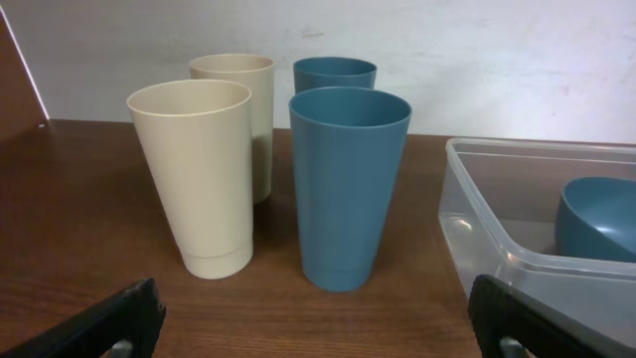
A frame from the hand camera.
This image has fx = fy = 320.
Which is farther from the robot gripper's fingertips: the container @ 509,175, or the blue bowl @ 606,197? blue bowl
In the photo, is the container @ 509,175 further right or further left than the blue cup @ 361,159? right
Assess: does a 5 centimetres forward motion of the gripper leave the fingertips short of the blue cup? Write 1 for yes and 0 for no. 1
